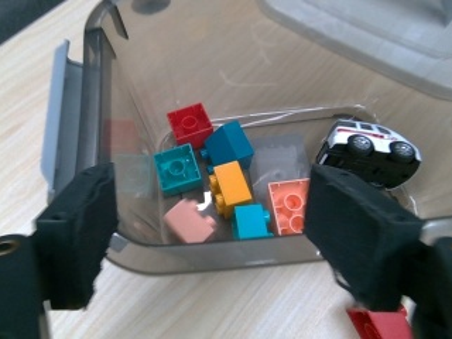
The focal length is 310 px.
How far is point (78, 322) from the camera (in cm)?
22.4
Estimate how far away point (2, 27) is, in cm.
129.7
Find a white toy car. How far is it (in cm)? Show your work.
Pixel: (365, 149)
Endpoints: (328, 136), (416, 170)
Span in pixels = √((416 - 328)² + (170 - 136)²) = 94 px
True span ≈ 6.4 cm
Depth = focal length · true span / span in pixels = 310 · 6.4 / 94 = 21.1 cm
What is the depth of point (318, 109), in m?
0.279
